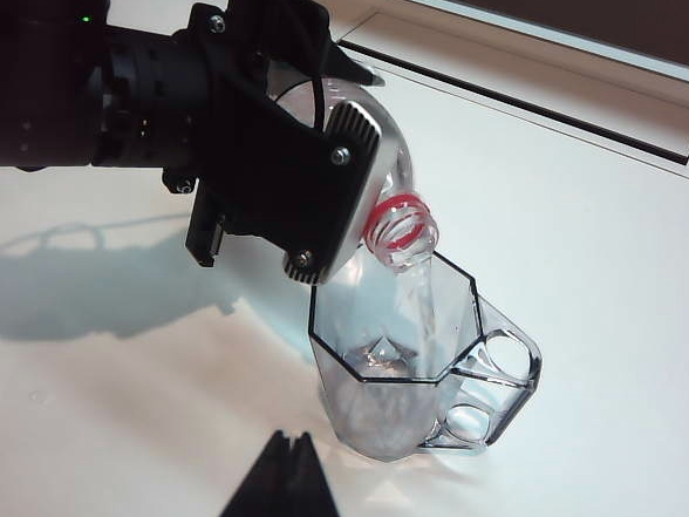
Prompt: Report the depth value at the point at (573, 471). Measure in m. Return JSON.
Response: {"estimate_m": 0.289}

Prompt: Of the point at (441, 446) and the point at (664, 54), which lies nearer to the camera? Return JSON.
Response: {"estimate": "point at (441, 446)"}

Prompt: Camera distance of the point at (203, 451), in m? Return JSON.
Response: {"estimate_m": 0.296}

Prompt: From where this photo was taken, how far away is the point at (53, 394), in m? Return JSON.
Response: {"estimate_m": 0.318}

